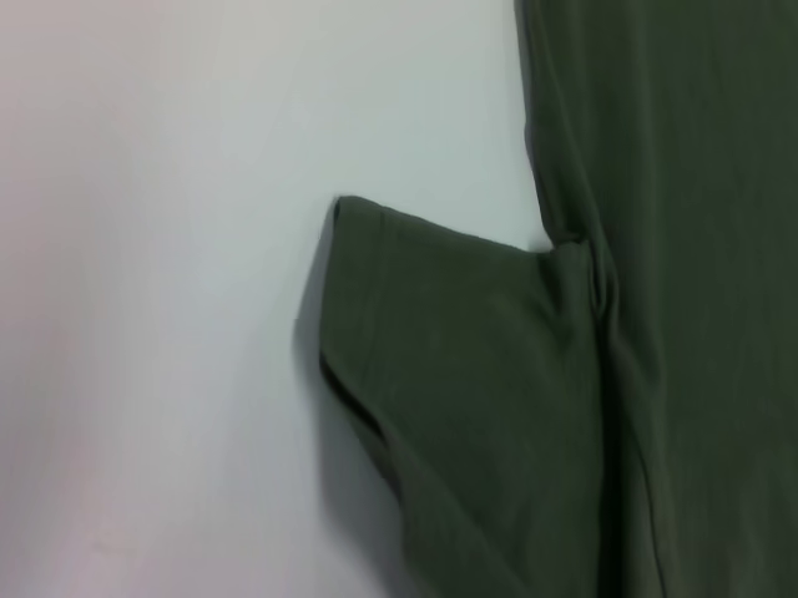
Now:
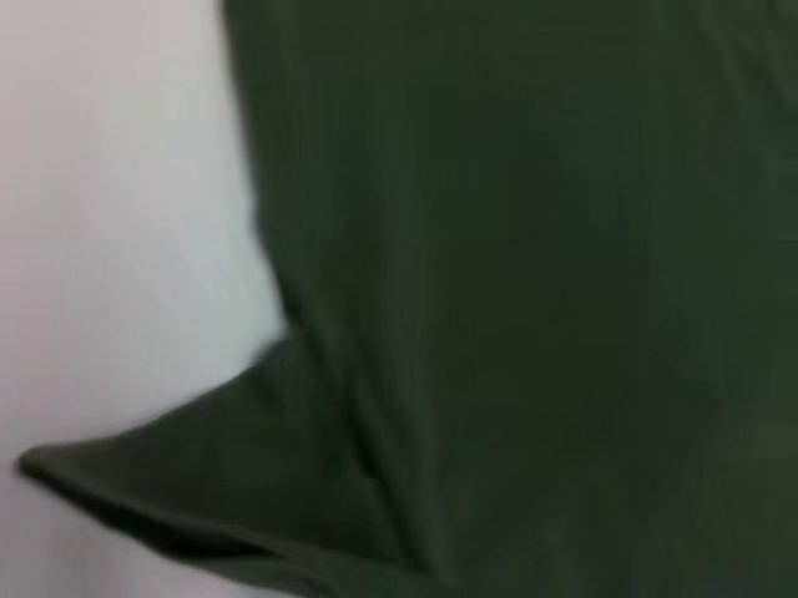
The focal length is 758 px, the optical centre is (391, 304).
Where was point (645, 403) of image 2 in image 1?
out of view
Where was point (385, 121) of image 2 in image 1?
[640, 87]
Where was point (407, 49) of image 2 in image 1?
[662, 33]
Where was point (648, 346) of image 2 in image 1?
out of view
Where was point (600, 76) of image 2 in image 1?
out of view
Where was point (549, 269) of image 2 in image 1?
[755, 271]
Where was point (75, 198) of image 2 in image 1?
[377, 55]
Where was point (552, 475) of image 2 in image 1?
[744, 458]
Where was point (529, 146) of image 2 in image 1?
[748, 156]
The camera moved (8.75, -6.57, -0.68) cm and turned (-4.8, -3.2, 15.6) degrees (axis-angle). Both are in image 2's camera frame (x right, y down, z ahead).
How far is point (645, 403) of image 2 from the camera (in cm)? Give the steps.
Match in image 1: out of view, so can't triangulate
Estimated depth ≈ 29.3 cm
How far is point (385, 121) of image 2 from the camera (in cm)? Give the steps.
Match in image 1: (640, 87)
Lens distortion: small
With the camera's turn undone = (640, 87) rotated by (4.8, 3.2, -15.6) degrees = (616, -56)
Disparity in x = 616 − 385 = 231 px
Pixels from centre = 616 − 391 = 225 px
Depth = (focal length × move right − pixels from centre × move ahead) / disparity = (758 × 8.75 − 225 × (-0.68)) / 231 = (6632.5 − (-153)) / 231 = 6785.5 / 231 = 29.4 cm
